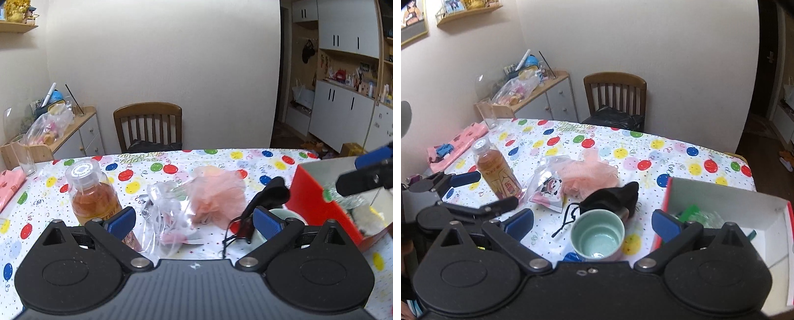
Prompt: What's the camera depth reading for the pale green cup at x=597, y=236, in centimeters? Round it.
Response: 33 centimeters

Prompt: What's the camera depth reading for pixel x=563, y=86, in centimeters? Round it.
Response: 117 centimeters

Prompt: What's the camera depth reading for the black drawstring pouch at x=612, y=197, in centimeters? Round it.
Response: 28 centimeters

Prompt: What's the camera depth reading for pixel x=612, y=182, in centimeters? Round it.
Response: 38 centimeters

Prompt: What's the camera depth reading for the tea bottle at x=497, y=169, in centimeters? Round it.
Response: 34 centimeters

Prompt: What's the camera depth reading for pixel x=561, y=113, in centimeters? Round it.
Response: 122 centimeters

